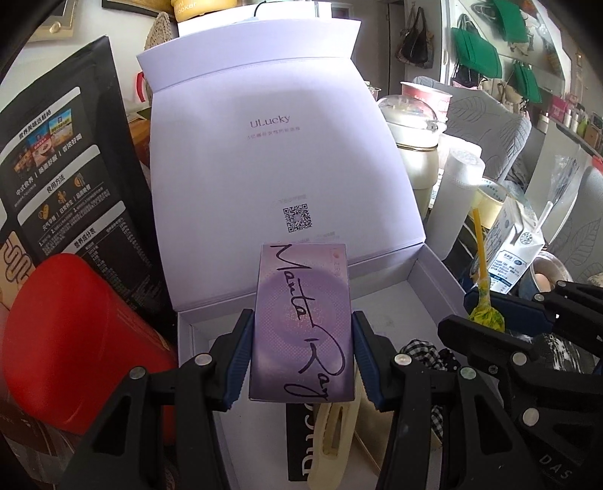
Tell me the width of the lilac gift box located at (302, 356) in the real world.
A: 4.8 cm
B: 3.4 cm
=> A
